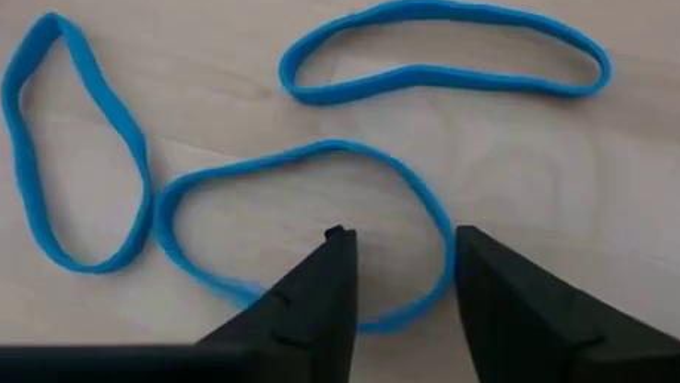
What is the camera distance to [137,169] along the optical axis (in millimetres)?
121

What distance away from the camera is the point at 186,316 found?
11.3cm

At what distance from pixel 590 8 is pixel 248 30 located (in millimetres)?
83

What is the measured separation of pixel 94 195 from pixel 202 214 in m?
0.030

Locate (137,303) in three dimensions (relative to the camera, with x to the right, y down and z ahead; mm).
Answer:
(-48, 26, 115)

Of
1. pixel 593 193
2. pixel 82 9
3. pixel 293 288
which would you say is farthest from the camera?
pixel 82 9

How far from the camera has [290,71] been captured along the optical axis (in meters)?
0.115

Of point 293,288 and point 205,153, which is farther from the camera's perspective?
point 205,153

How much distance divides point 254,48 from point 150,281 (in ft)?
0.204

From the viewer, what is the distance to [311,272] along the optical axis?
8.1 cm

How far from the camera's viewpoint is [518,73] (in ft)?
0.350

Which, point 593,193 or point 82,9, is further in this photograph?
point 82,9

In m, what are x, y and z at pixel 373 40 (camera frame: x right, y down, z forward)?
(0.008, -0.037, 0.115)

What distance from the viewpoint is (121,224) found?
119 mm

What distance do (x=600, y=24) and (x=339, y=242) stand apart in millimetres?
77

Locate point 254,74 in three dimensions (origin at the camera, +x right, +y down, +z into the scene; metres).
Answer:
(-0.021, -0.029, 0.119)

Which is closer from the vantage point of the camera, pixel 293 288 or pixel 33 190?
pixel 293 288

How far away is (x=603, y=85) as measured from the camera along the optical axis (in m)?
0.101

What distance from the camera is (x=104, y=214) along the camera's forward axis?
121mm

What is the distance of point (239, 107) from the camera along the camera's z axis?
11.8 cm

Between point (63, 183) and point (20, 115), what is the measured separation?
2.3 cm

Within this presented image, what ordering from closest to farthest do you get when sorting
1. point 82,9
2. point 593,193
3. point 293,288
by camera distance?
point 293,288
point 593,193
point 82,9

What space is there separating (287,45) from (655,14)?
0.086 meters
